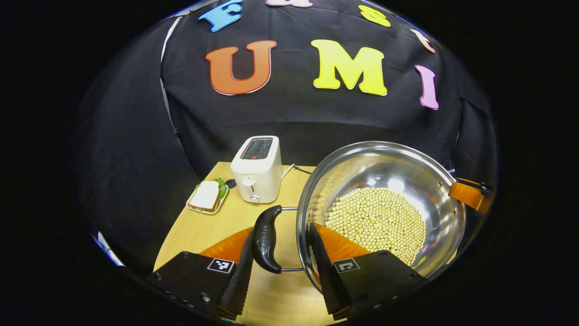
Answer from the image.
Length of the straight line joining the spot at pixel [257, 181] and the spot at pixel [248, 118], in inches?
14.4 in.
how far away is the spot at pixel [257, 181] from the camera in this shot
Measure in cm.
38.6 cm.
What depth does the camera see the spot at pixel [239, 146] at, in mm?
667 mm.
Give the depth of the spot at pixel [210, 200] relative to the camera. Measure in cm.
41.1 cm.
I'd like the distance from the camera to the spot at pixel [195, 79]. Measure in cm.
43.9 cm.
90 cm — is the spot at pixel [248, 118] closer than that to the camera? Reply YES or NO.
YES.
